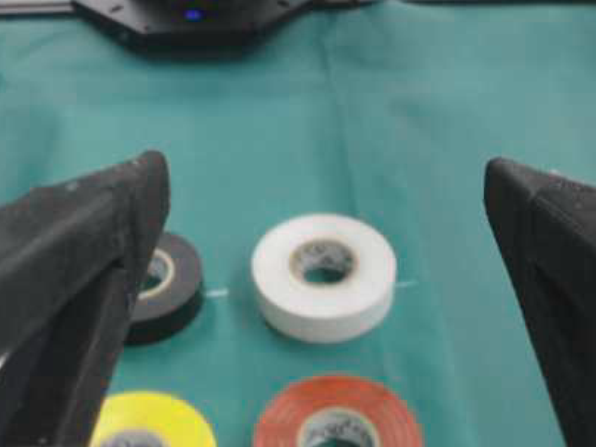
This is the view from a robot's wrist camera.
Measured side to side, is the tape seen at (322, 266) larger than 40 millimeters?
Yes.
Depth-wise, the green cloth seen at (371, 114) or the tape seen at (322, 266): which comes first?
The tape.
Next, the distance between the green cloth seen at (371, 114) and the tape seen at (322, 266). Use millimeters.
~158 millimeters.
